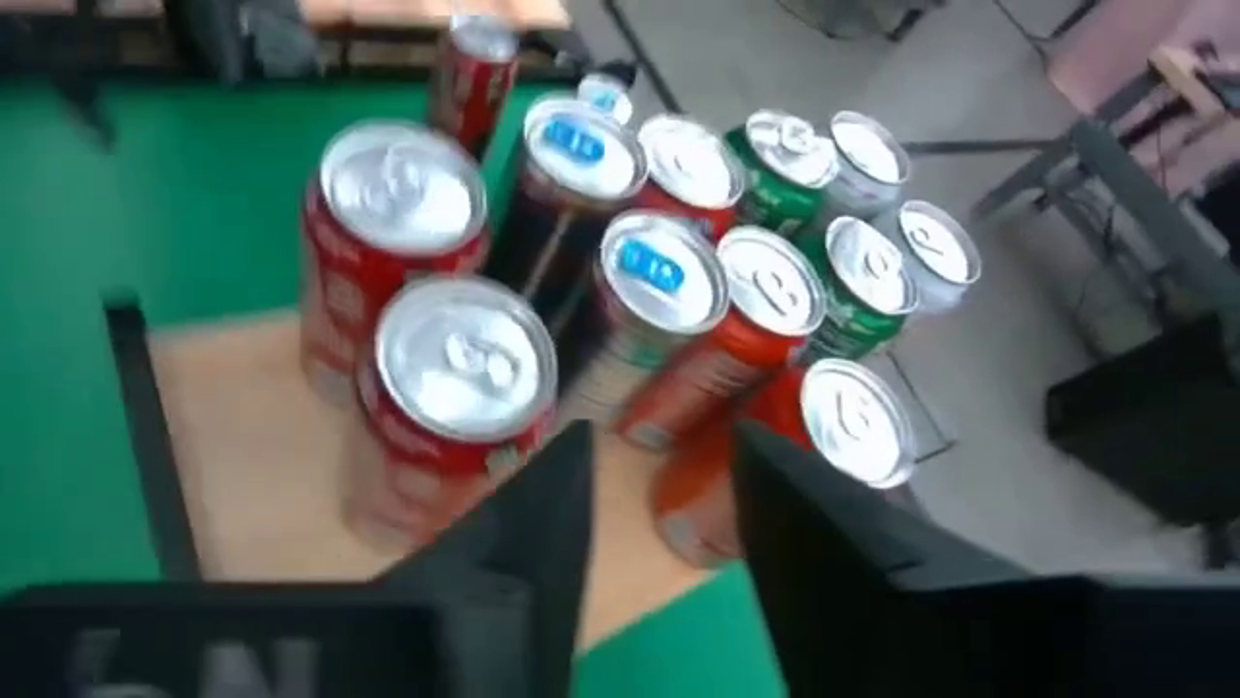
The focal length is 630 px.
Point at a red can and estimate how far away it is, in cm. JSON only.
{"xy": [394, 206], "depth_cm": 20.9}
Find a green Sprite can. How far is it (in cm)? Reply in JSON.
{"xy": [789, 158], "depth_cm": 31.4}
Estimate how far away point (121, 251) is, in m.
0.43
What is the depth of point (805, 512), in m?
0.07
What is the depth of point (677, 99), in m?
2.25
